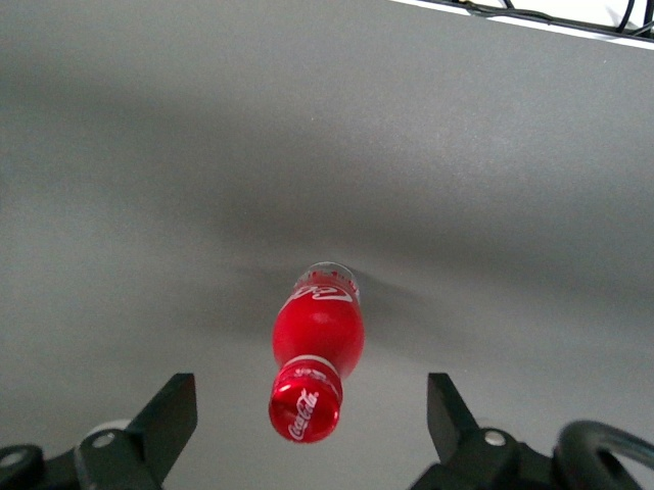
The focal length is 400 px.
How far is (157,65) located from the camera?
30.4 centimetres

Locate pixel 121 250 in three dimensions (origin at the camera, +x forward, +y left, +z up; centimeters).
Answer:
(32.3, 17.4, -0.4)

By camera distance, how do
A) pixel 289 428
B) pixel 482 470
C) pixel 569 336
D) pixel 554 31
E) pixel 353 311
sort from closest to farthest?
pixel 482 470 < pixel 289 428 < pixel 353 311 < pixel 554 31 < pixel 569 336

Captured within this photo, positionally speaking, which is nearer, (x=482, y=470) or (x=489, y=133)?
(x=482, y=470)

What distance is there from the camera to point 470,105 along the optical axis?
0.988 feet

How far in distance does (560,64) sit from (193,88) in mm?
282

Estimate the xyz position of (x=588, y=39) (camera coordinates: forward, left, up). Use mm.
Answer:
(293, -193, 155)

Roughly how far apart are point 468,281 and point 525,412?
126 mm

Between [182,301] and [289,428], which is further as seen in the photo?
[182,301]

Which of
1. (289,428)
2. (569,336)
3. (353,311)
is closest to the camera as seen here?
(289,428)

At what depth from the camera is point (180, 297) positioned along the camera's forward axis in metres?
0.327

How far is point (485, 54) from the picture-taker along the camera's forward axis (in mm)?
296

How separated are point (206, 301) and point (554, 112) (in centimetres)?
31.3

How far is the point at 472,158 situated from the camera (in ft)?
1.004

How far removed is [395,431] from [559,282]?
0.184 m

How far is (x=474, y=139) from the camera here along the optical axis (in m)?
0.304

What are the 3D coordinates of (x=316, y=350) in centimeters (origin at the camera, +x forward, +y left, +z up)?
(17.5, 0.7, -4.7)

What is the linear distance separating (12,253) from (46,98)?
13.1 centimetres

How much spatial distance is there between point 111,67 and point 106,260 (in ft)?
0.505

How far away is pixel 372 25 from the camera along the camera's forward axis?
0.970 feet

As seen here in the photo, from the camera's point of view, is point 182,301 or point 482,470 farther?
point 182,301

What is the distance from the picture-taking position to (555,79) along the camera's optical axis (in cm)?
29.7

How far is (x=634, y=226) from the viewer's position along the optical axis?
1.016 feet
